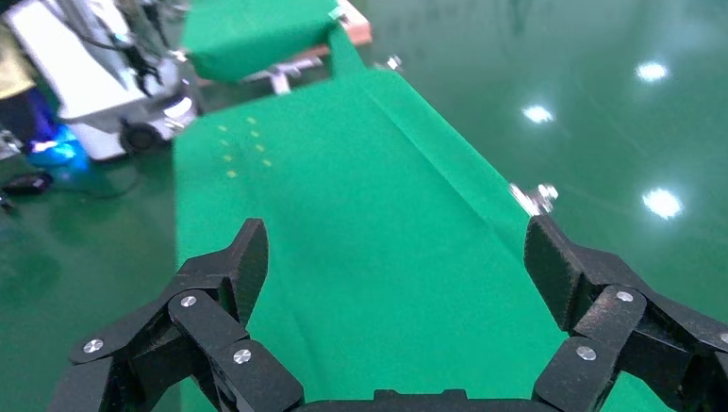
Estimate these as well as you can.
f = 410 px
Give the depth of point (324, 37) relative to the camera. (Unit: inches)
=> I'd say 53.7 in.
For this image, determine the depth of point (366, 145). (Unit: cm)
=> It's 83.0 cm away.
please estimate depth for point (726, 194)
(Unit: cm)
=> Around 122.2 cm.
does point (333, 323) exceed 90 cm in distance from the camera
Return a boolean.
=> false
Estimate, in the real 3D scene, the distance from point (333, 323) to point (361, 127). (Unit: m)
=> 0.454 m
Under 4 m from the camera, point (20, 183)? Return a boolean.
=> true
